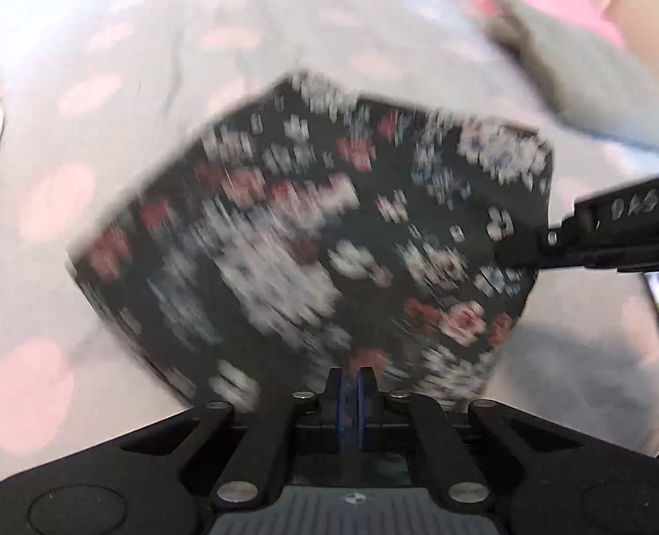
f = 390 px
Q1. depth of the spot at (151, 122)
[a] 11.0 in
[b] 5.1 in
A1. a

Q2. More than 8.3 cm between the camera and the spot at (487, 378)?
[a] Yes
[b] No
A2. a

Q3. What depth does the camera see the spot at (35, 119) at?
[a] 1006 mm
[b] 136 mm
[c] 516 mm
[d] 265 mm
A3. d

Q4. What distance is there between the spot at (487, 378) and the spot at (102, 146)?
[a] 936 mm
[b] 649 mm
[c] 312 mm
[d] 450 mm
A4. c

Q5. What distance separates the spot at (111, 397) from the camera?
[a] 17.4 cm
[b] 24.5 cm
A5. a

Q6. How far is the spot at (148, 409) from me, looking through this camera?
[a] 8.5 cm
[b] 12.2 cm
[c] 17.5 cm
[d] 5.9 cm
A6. c

